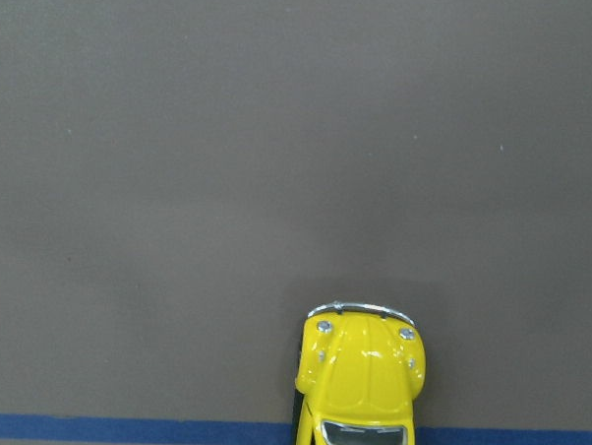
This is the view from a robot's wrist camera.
The distance from the camera to the point at x=422, y=51 is 20 cm.
From where the picture was taken, the point at x=351, y=271 is about 19 cm away.
From where the picture was taken, the point at x=43, y=412 is about 18 cm away.
As far as I can tell, the point at x=568, y=159 is 20 cm from the camera.
The point at x=575, y=55 has a depth from the camera of 20 cm.
In the real scene, the point at x=575, y=55 and the point at x=128, y=13 are separated by 19 cm, point to point.
The actual distance between the point at x=43, y=412 and the point at x=351, y=271 is close to 14 cm.
